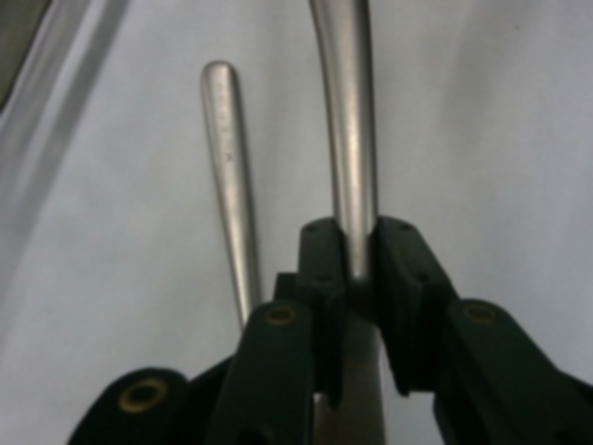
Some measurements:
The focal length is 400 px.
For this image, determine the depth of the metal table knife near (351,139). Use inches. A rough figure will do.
~3 inches.
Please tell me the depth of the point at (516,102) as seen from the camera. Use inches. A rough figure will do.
~6 inches.
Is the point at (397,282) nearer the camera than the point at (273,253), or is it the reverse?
The point at (397,282).
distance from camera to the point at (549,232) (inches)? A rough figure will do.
~6 inches.
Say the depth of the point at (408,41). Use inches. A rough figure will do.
~6 inches.
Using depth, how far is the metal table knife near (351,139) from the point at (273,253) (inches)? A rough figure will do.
~3 inches.
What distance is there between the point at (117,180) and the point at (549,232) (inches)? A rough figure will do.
~6 inches.
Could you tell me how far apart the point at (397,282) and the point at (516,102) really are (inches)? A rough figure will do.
~4 inches.
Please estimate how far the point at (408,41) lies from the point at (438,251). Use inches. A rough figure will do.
~3 inches.
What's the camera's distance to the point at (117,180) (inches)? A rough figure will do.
~6 inches.
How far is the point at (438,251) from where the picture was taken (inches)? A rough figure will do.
~6 inches.
